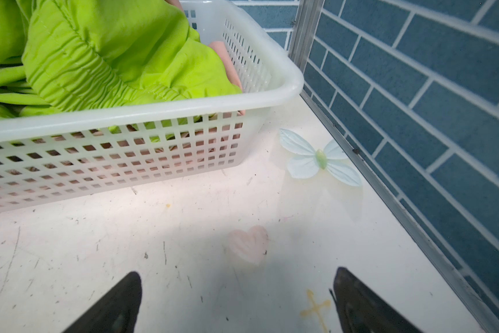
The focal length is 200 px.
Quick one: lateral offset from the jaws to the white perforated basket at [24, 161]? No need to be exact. 0.14 m to the left.
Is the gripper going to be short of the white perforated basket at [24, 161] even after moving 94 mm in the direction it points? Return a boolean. False
